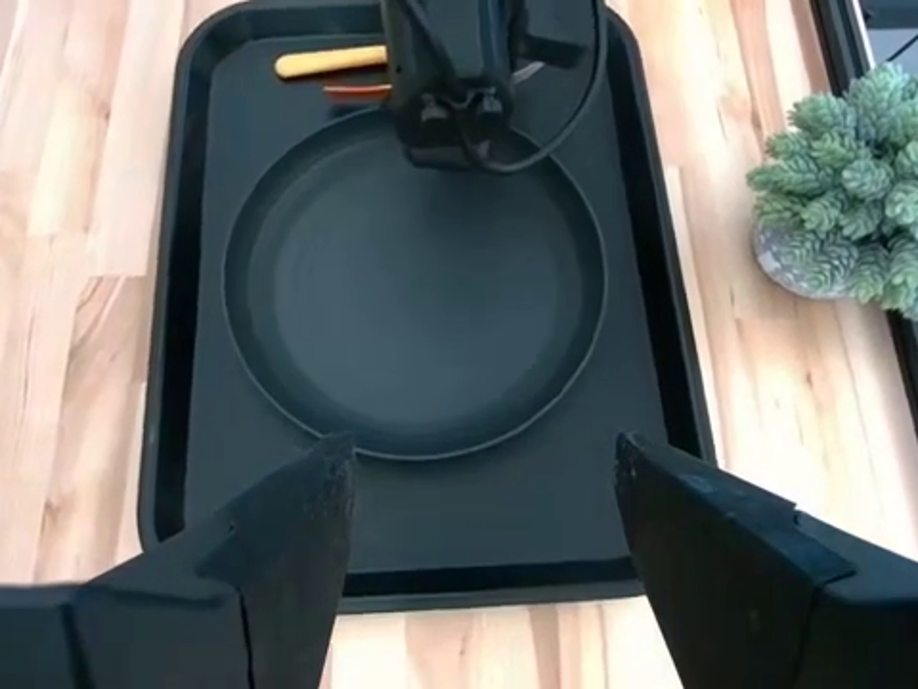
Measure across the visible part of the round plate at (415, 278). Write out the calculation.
Real size ≈ 25.1 cm
Edges: (229, 242), (592, 344)
Size in the image = √((592 − 229)² + (344 − 242)²) = 377 px
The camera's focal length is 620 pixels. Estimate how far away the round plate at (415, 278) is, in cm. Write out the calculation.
Distance = focal length × real size / size in the image = 620 × 25.1 / 377 = 41.3 cm
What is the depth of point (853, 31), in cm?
49.4
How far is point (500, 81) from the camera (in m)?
0.28
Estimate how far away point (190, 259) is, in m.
0.44
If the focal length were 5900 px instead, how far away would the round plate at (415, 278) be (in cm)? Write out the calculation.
Distance = focal length × real size / size in the image = 5900 × 25.1 / 377 = 392.8 cm
